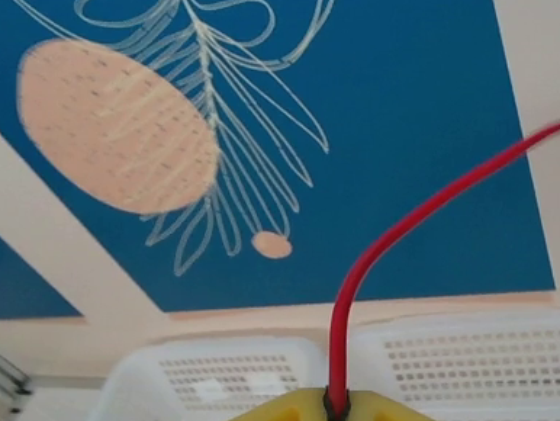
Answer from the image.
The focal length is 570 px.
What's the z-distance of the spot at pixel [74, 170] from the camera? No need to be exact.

Roughly 52 centimeters.

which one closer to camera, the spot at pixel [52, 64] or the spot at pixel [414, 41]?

The spot at pixel [414, 41].

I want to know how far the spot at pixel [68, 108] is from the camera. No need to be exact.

Roughly 46 centimeters.

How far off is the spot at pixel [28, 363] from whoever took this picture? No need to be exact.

Roughly 88 centimeters.

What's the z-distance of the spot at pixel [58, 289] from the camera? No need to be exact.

Roughly 68 centimeters.

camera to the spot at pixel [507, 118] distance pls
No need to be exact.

Roughly 35 centimeters.

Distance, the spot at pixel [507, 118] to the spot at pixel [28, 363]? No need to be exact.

Roughly 80 centimeters.

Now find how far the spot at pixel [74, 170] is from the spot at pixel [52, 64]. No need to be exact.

Roughly 11 centimeters.

